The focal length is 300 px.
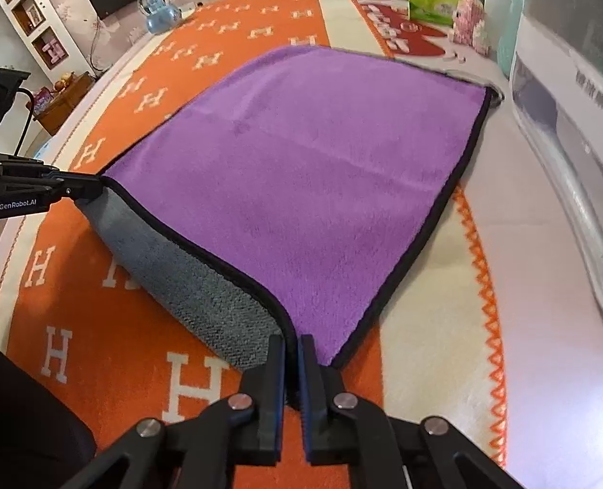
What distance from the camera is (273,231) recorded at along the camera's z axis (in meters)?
0.19

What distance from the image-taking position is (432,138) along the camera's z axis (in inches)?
8.43

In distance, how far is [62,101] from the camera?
1.57m

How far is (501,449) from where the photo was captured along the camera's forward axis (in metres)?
0.10

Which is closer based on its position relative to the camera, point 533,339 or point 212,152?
point 533,339

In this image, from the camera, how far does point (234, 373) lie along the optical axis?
15.5cm

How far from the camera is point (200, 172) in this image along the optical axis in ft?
0.77

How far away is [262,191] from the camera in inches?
8.35

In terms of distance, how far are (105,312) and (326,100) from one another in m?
0.27

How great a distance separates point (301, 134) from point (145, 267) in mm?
163

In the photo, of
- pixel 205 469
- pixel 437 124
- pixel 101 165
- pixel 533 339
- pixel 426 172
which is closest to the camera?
pixel 205 469

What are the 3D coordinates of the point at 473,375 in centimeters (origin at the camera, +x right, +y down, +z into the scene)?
(9.7, 7.0, 13.2)

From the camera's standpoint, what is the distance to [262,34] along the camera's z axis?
40.4 centimetres

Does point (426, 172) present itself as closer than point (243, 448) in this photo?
No

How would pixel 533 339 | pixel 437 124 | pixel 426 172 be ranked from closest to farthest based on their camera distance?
pixel 533 339 → pixel 426 172 → pixel 437 124

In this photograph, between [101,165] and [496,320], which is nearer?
[496,320]

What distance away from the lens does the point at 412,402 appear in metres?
0.13

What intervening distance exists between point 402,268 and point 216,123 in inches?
8.73

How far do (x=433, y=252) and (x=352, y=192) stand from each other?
6.8 cm

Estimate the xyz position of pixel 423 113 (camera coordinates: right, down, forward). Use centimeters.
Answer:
(11.0, -11.9, 23.2)

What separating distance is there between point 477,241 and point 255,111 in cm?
22.6

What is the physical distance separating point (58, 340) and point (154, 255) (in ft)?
0.43

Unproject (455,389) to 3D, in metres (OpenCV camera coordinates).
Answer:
(0.085, 0.077, 0.130)
